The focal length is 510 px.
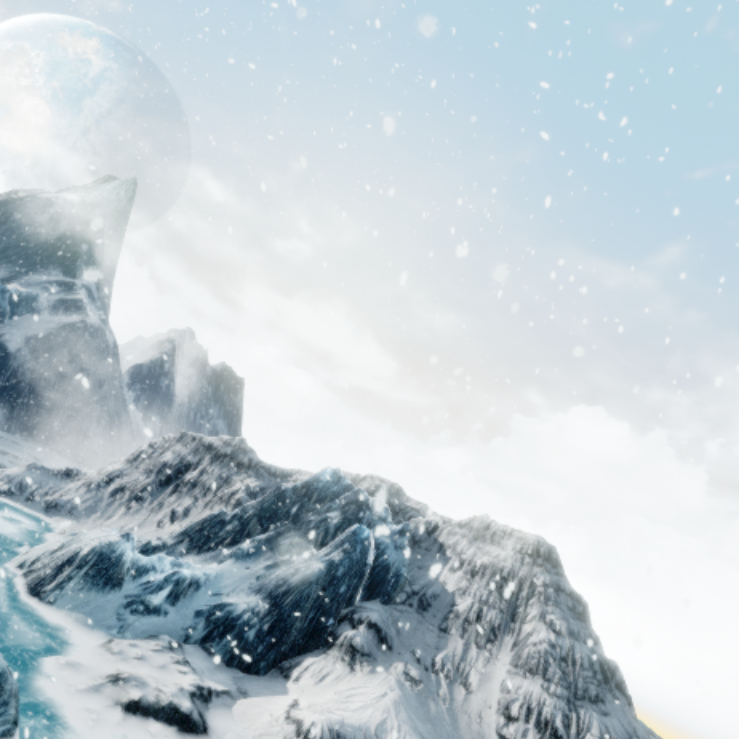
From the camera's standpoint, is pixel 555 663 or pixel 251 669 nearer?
pixel 251 669

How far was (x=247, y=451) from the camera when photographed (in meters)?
21.8

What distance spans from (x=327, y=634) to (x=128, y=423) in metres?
38.4

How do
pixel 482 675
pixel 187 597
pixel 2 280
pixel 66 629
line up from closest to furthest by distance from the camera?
pixel 66 629, pixel 187 597, pixel 482 675, pixel 2 280

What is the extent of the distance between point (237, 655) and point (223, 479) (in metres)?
9.83

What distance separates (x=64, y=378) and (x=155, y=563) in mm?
31652

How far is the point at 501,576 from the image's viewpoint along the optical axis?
49.5 feet

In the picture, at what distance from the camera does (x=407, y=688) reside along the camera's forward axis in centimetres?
1192

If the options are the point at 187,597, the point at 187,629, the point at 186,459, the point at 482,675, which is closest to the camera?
the point at 187,629

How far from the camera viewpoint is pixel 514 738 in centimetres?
1170

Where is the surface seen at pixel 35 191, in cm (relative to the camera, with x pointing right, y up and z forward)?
(-4133, 2197, 5776)

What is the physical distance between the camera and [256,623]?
1213cm

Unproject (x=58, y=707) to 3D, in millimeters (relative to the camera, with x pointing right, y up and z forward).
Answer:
(-4382, -4699, 7210)

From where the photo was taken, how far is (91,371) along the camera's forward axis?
40307mm

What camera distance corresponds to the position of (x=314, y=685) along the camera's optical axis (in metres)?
11.2

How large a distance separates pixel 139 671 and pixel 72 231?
195 feet

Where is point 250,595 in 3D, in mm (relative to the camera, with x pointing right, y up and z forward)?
(-3019, -5529, 12943)

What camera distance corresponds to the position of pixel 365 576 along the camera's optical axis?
14404mm

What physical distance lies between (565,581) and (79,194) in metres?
70.2

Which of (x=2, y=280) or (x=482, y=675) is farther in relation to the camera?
(x=2, y=280)

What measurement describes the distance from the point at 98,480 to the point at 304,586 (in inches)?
431

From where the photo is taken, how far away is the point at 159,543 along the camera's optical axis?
14670 mm

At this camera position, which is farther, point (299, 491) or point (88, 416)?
point (88, 416)
